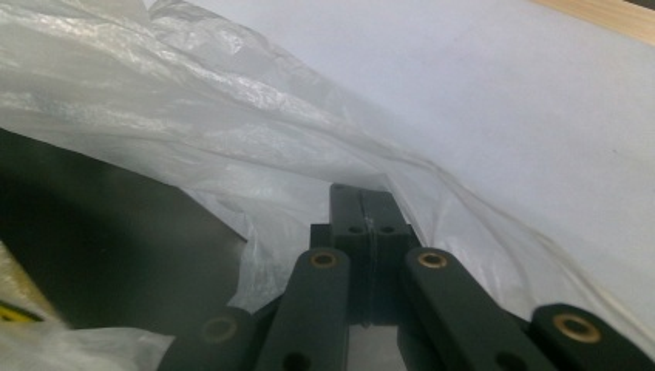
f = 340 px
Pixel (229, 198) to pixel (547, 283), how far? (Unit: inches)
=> 5.4 inches
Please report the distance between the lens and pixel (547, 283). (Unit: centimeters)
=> 11.8 centimeters
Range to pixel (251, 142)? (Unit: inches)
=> 6.8 inches
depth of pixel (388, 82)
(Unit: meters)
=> 0.201 meters
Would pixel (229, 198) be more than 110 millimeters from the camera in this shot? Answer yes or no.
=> yes
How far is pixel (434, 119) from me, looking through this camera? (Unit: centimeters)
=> 18.4 centimeters
